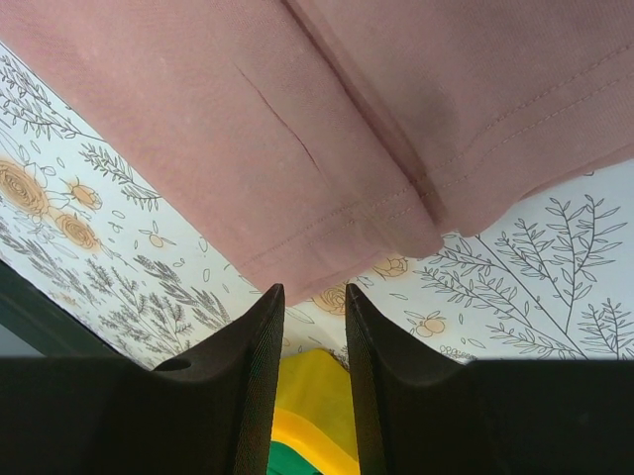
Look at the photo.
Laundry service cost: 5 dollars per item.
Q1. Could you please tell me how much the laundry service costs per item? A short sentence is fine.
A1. The laundry service costs 5 dollars per item.

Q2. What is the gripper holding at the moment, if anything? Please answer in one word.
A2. Nothing

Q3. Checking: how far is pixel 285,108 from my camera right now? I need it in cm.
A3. approximately 14.7 cm

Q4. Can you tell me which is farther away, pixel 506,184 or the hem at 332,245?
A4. the hem at 332,245

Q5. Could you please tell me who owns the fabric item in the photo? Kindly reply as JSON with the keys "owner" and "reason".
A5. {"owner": null, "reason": "The photo does not show who owns the fabric item."}

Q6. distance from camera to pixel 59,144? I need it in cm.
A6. approximately 20.2 cm

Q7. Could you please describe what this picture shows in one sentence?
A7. A dusty pink garment with stitched hems lies on a white surface with a floral and leaf pattern, with dark gripper fingers and a yellow and green object at the bottom of the view.

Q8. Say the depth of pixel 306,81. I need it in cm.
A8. approximately 13.7 cm

